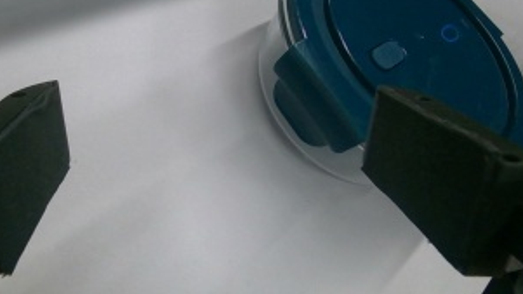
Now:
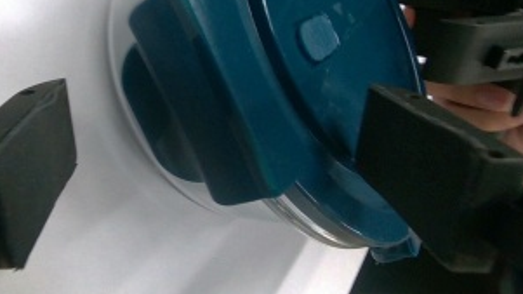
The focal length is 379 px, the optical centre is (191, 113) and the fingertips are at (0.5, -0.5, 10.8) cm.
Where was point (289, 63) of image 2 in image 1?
[366, 74]
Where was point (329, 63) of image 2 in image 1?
[399, 69]
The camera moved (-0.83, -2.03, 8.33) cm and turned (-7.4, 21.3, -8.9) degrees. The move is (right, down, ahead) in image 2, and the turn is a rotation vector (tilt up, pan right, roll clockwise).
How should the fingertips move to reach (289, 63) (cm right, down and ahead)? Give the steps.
Same point in image 1: (366, 74)
Lens distortion: small
Without the rotation = (366, 74) rotated by (7.4, -21.3, 8.9) degrees = (223, 45)
Disparity in x = 223 - 289 = -66 px
Pixels from centre = 223 - 191 = 32 px
Depth = (focal length * move right - pixels from centre * move ahead) / disparity = (379 * (-0.83) - 32 * 8.33) / (-66) = (-314.57 - 266.56) / (-66) = -581.13 / (-66) = 8.8 cm
Right of the camera = (x - centre x) * depth / focal length = (289 - 191) * 8.8 / 379 = 2.3 cm
Down from the camera = (y - centre y) * depth / focal length = (63 - 113) * 8.8 / 379 = -1.2 cm
From the fingertips = (right, down, depth) - fingertips = (2.3, -1.2, 8.8) - (0.5, -0.5, 10.8) = (1.8, -0.7, -2.0) cm
Between the fingers? maybe
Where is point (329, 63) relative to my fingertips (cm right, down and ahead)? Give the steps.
Same point in image 1: (399, 69)
Lens distortion: small
Without the rotation = (399, 69) rotated by (7.4, -21.3, 8.9) degrees = (250, 46)
Disparity in x = 250 - 329 = -79 px
Pixels from centre = 250 - 191 = 59 px
Depth = (focal length * move right - pixels from centre * move ahead) / disparity = (379 * (-0.83) - 59 * 8.33) / (-79) = (-314.57 - 491.47) / (-79) = -806.04 / (-79) = 10.2 cm
Right of the camera = (x - centre x) * depth / focal length = (329 - 191) * 10.2 / 379 = 3.7 cm
Down from the camera = (y - centre y) * depth / focal length = (63 - 113) * 10.2 / 379 = -1.3 cm
From the fingertips = (right, down, depth) - fingertips = (3.7, -1.3, 10.2) - (0.5, -0.5, 10.8) = (3.2, -0.8, -0.6) cm
Between the fingers? maybe
